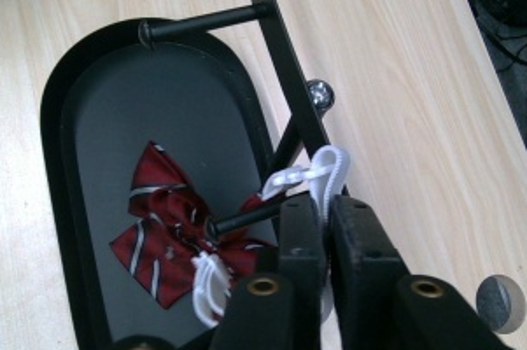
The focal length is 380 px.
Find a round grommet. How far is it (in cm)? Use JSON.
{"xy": [499, 303], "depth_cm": 33.6}
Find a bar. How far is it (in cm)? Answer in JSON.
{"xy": [282, 48], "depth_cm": 12.3}
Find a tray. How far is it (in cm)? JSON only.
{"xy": [63, 100], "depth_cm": 28.8}
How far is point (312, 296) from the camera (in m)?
0.078
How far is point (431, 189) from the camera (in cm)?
33.9
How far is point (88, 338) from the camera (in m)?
0.263
